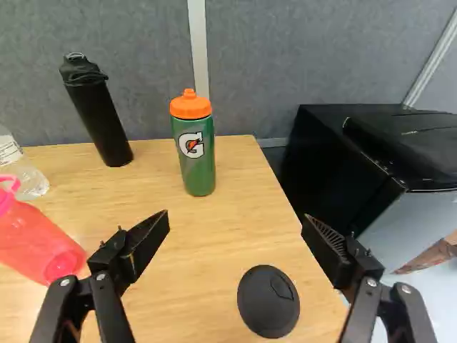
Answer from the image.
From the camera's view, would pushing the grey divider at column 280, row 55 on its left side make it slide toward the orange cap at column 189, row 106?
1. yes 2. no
2
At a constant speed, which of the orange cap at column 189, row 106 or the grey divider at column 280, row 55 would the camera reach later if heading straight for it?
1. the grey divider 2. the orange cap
1
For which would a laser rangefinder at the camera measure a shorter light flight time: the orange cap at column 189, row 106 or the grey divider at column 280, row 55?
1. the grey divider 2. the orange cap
2
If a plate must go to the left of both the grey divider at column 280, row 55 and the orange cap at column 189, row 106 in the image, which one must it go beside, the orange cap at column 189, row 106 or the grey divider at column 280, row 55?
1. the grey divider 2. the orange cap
2
